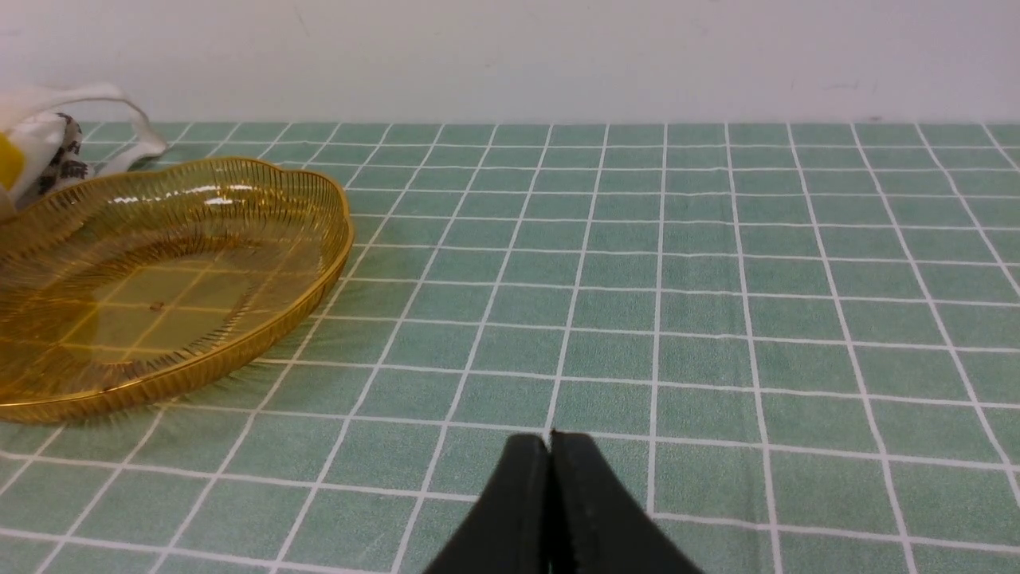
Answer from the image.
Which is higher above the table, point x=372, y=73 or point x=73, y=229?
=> point x=372, y=73
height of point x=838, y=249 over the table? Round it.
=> 0 cm
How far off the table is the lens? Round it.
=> 25 cm
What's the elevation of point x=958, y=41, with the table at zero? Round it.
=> 7 cm
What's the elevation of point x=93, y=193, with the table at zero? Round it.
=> 3 cm
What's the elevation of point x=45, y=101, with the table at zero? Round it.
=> 6 cm
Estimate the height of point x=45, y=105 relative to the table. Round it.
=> 6 cm
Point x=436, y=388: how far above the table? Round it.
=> 0 cm
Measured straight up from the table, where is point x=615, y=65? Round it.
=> 5 cm
